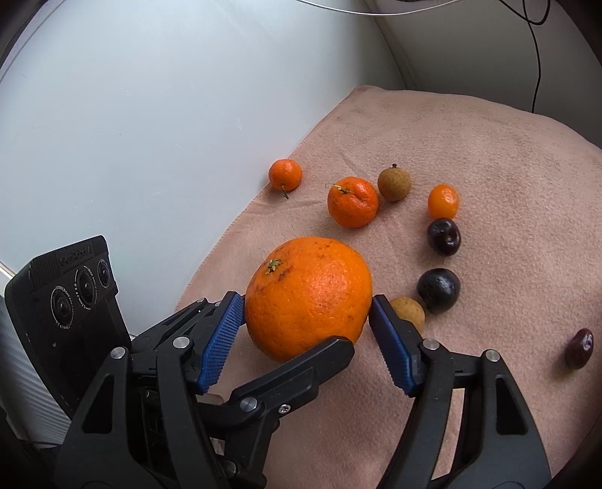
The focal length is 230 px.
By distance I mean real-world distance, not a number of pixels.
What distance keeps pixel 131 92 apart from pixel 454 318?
31.5 cm

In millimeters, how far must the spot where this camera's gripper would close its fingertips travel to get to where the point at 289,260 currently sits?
33

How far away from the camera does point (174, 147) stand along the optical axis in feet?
0.634

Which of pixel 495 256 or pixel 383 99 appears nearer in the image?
pixel 495 256

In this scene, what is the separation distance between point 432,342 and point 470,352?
60 millimetres

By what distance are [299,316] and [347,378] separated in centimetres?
7.5

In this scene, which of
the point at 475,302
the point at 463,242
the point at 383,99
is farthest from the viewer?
the point at 383,99

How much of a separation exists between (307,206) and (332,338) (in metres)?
0.162

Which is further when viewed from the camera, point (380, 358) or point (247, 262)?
point (247, 262)

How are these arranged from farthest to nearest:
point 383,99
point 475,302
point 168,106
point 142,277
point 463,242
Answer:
1. point 383,99
2. point 142,277
3. point 168,106
4. point 463,242
5. point 475,302

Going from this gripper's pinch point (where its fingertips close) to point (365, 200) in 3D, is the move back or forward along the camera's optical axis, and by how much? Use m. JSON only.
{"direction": "forward", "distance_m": 0.039}

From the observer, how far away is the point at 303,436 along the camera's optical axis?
118 millimetres

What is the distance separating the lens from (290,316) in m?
0.094

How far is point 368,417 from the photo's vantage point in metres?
0.107

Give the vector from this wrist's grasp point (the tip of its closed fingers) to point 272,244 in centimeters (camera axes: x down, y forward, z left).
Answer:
(-3.0, 9.9, 3.1)

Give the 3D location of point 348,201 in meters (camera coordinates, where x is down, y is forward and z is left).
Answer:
(-0.027, 0.170, -0.034)

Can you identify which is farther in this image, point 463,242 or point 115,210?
point 115,210

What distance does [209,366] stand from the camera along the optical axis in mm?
68

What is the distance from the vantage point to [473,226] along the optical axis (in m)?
0.130

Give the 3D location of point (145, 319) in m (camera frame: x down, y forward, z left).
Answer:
(0.104, 0.232, 0.201)

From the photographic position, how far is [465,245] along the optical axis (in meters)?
0.130

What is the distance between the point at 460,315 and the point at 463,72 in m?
0.380

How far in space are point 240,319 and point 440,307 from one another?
112 mm

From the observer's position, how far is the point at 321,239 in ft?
0.392

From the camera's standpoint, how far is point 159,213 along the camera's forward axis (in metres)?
0.209

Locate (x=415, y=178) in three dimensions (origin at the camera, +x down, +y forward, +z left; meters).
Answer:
(-0.051, 0.177, -0.096)

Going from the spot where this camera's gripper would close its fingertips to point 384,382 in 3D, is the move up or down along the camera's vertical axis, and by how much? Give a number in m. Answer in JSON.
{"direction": "down", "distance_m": 0.052}
